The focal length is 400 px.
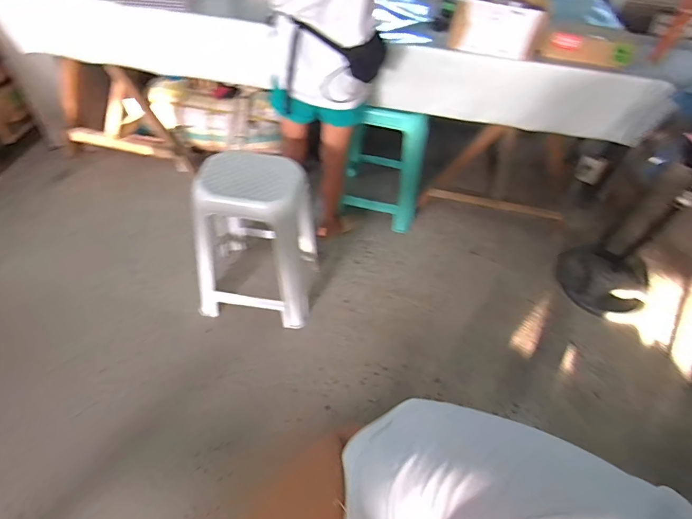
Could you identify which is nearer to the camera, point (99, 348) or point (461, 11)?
point (461, 11)

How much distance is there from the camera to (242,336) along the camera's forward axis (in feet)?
5.081

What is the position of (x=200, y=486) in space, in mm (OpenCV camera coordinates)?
(-465, 727, 1277)

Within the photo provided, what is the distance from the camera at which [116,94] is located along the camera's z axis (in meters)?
1.977

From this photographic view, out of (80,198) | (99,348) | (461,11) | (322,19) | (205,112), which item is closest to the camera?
(322,19)

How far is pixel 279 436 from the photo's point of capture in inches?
55.00

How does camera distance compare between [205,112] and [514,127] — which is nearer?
[514,127]

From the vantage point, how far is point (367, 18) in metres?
1.195

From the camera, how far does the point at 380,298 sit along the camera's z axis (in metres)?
1.829

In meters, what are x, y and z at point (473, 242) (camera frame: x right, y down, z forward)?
(0.696, -0.094, 2.192)

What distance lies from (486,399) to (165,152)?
1.962m

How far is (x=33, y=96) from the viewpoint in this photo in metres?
2.109

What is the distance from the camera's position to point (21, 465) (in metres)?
1.291

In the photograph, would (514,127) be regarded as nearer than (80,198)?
Yes

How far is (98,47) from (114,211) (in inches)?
34.52

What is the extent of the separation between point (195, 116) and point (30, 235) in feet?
3.600

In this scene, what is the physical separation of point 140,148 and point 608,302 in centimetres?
255.8

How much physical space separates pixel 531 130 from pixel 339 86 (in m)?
1.068

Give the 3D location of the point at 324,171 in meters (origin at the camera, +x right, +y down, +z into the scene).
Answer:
(-0.093, -0.386, 1.762)

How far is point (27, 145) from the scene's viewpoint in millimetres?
2290

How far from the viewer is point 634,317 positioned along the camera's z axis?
197.2 cm

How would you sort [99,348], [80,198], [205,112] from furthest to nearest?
[80,198]
[205,112]
[99,348]

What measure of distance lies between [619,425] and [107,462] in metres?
1.893
